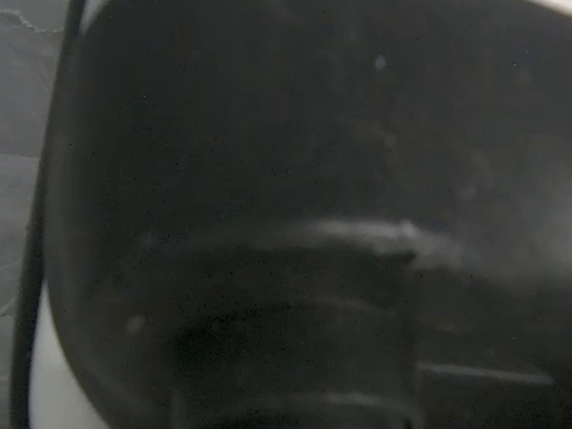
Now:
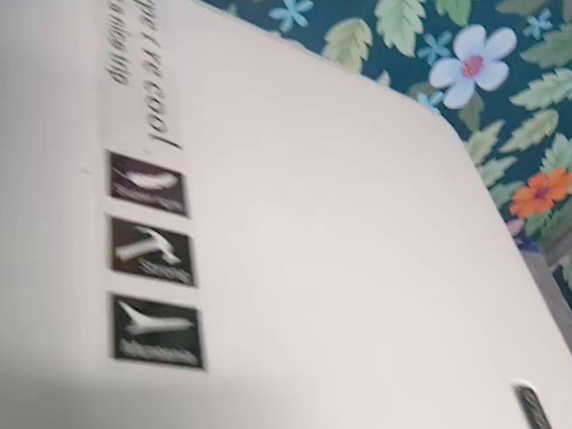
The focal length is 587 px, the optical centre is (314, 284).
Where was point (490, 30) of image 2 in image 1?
out of view
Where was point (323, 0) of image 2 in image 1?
out of view
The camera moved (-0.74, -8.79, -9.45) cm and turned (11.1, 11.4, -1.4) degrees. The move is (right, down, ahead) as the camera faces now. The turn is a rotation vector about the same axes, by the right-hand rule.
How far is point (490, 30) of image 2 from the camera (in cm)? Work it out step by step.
Match in image 1: out of view, so can't triangulate
Depth by eye: about 55.7 cm
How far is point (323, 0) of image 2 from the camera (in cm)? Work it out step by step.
Match in image 1: out of view, so can't triangulate
Depth by eye: about 48.6 cm
